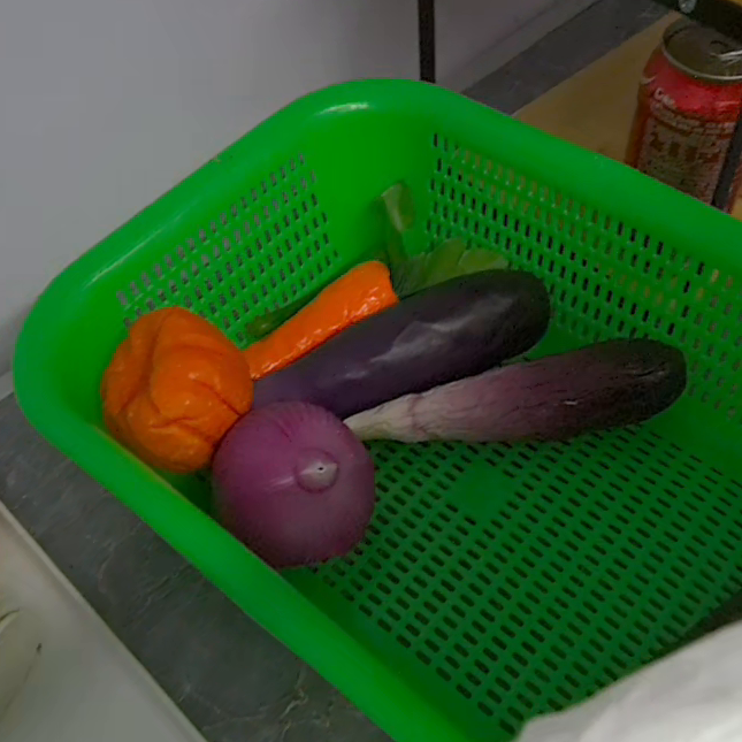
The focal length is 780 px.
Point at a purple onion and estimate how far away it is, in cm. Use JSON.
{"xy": [293, 500], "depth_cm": 33.3}
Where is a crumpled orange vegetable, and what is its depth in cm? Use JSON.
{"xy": [176, 385], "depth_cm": 33.6}
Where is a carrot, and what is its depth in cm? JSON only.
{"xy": [322, 314], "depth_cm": 41.6}
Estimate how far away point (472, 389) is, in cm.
38.8
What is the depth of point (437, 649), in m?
0.355
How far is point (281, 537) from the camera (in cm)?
33.4
